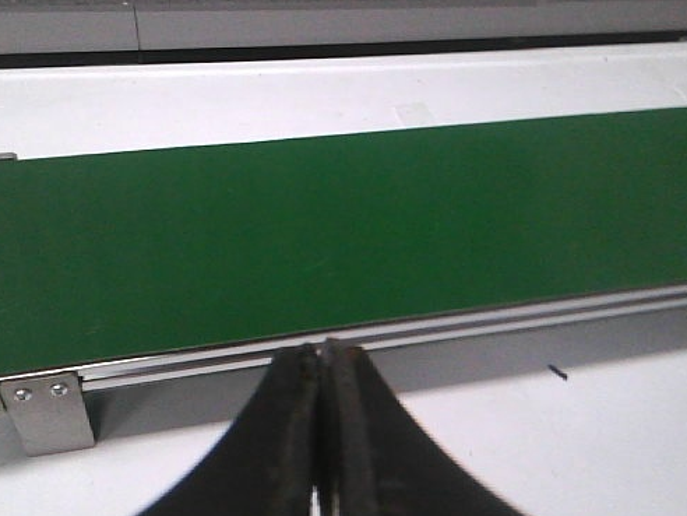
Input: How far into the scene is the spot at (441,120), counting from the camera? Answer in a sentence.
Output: The z-distance from the camera to the spot at (441,120) is 58.2 centimeters.
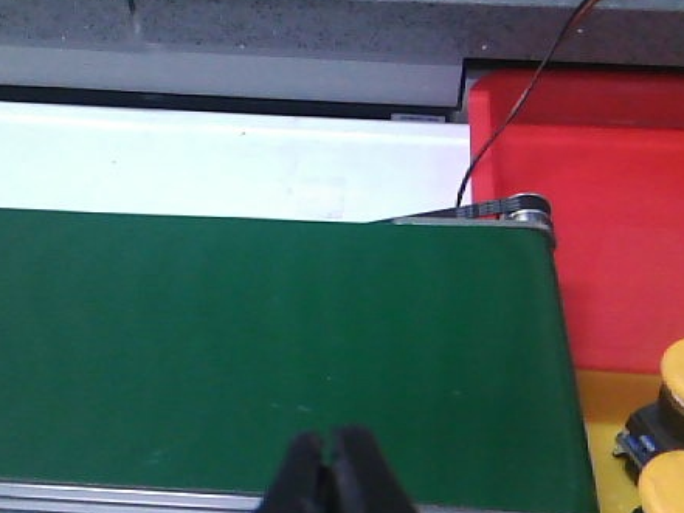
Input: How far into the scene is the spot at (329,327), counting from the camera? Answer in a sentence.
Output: The z-distance from the camera to the spot at (329,327) is 33.2 centimeters.
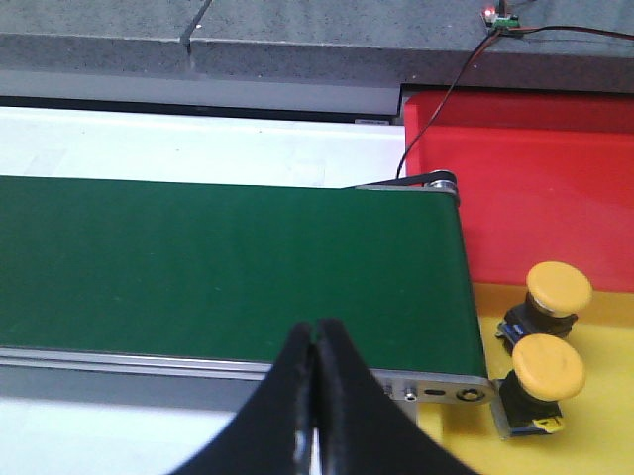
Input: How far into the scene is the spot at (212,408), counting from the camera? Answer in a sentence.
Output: The z-distance from the camera to the spot at (212,408) is 33.2 centimeters.
